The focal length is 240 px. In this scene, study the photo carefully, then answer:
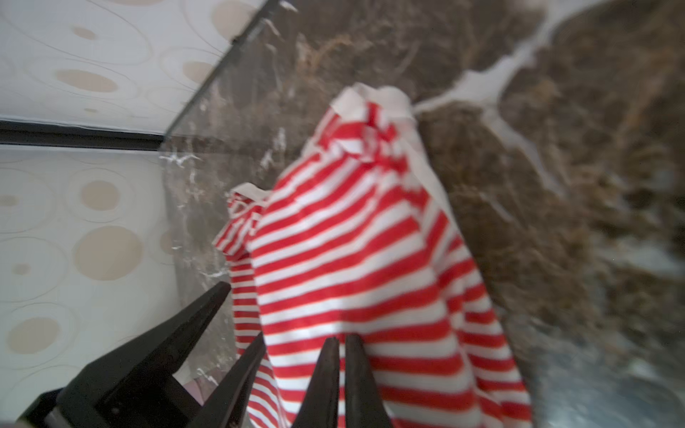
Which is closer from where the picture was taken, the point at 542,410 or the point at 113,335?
the point at 542,410

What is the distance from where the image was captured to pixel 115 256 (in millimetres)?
498

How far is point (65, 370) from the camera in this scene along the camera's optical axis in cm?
44.6

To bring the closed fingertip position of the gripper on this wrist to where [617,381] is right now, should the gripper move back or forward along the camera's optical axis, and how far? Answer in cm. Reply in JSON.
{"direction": "back", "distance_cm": 2.2}

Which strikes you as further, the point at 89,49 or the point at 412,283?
the point at 89,49

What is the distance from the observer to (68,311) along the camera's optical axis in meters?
0.45

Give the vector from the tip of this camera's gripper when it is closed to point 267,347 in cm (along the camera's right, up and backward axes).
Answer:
(-3.7, -1.4, -2.8)

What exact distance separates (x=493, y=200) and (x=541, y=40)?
0.160 ft

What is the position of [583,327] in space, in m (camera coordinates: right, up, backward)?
(0.076, -0.034, -0.076)

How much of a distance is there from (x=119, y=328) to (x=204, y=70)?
1.732 feet

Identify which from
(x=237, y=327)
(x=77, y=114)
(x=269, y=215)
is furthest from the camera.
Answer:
(x=77, y=114)

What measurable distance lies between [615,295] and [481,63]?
3.18 inches

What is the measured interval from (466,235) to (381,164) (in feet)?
0.15

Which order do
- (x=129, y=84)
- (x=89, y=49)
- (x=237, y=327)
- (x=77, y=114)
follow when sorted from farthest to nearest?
(x=77, y=114)
(x=129, y=84)
(x=89, y=49)
(x=237, y=327)

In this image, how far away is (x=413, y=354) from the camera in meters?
0.08

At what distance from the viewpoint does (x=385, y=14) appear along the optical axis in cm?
11.0

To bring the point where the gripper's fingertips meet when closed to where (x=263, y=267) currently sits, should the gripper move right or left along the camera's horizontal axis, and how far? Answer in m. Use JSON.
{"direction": "left", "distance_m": 0.042}

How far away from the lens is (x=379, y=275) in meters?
0.08

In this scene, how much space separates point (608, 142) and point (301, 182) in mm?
103

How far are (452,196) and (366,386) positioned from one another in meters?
0.07

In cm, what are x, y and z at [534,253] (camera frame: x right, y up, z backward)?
(6.6, -1.3, -8.2)

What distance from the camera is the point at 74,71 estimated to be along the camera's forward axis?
0.954 ft

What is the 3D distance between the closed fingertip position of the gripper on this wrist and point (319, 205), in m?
0.06

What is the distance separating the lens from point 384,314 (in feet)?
0.27

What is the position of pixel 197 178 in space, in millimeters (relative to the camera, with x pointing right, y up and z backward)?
(-204, 44, -337)

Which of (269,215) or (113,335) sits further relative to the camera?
(113,335)

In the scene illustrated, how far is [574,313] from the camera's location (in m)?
0.08
